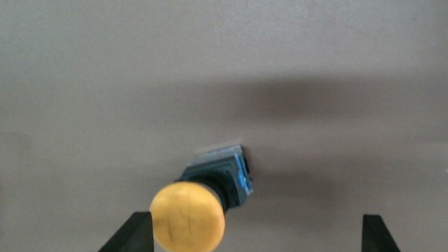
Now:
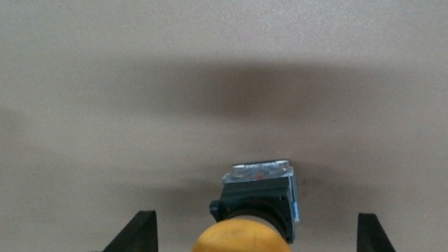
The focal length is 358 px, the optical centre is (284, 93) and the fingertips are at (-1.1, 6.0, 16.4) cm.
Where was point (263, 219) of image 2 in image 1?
[204, 184]
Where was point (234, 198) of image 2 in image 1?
[190, 175]
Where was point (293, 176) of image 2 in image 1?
[241, 157]
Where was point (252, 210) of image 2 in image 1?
[198, 179]
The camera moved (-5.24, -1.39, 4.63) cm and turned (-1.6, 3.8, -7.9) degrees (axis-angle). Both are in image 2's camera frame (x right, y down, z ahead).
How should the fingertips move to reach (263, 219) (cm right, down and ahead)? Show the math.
In image 1: (204, 184)
Lens distortion: small
Corrected for the turn = (204, 184) rotated by (1.6, -3.8, 7.9) degrees = (168, 161)
Disparity in x = 168 − 263 = -95 px
Pixels from centre = 168 − 284 = -116 px
Depth = (focal length × move right − pixels from centre × move ahead) / disparity = (358 × (-5.24) − (-116) × 4.63) / (-95) = (-1875.92 − (-537.08)) / (-95) = -1338.84 / (-95) = 14.1 cm
Right of the camera = (x − centre x) × depth / focal length = (263 − 284) × 14.1 / 358 = -0.8 cm
Down from the camera = (y − centre y) × depth / focal length = (219 − 93) × 14.1 / 358 = 5.0 cm
Offset = (right, down, depth) − fingertips = (-0.8, 5.0, 14.1) − (-1.1, 6.0, 16.4) = (0.3, -1.0, -2.3) cm
Is that point where the fingertips would close? maybe
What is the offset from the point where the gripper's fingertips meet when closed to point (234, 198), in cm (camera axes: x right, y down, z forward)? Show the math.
In image 1: (190, 175)
Lens distortion: small
Corrected for the turn = (190, 175) rotated by (1.6, -3.8, 7.9) degrees = (155, 151)
Disparity in x = 155 − 234 = -79 px
Pixels from centre = 155 − 284 = -129 px
Depth = (focal length × move right − pixels from centre × move ahead) / disparity = (358 × (-5.24) − (-129) × 4.63) / (-79) = (-1875.92 − (-597.27)) / (-79) = -1278.65 / (-79) = 16.2 cm
Right of the camera = (x − centre x) × depth / focal length = (234 − 284) × 16.2 / 358 = -2.3 cm
Down from the camera = (y − centre y) × depth / focal length = (198 − 93) × 16.2 / 358 = 4.8 cm
Offset = (right, down, depth) − fingertips = (-2.3, 4.8, 16.2) − (-1.1, 6.0, 16.4) = (-1.2, -1.2, -0.2) cm
Is that point where the fingertips would close? maybe
